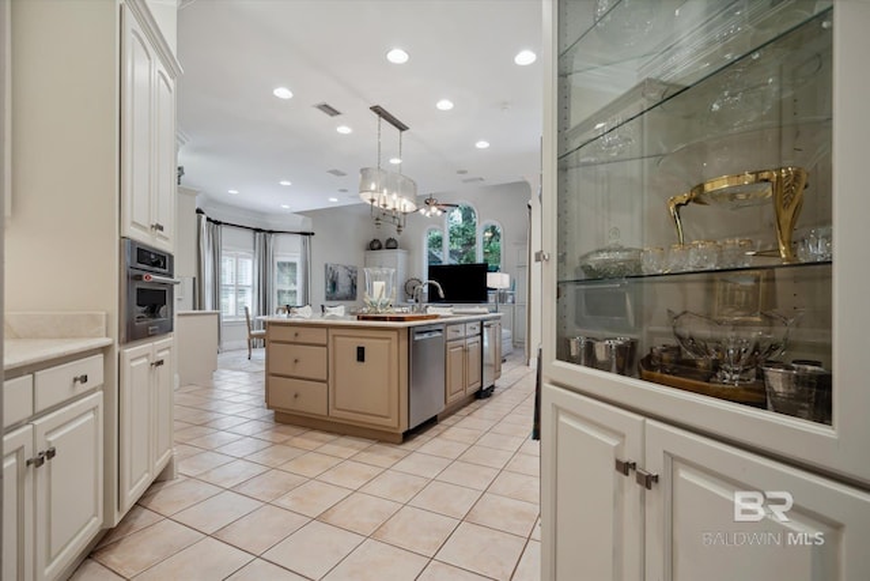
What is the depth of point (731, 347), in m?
1.00
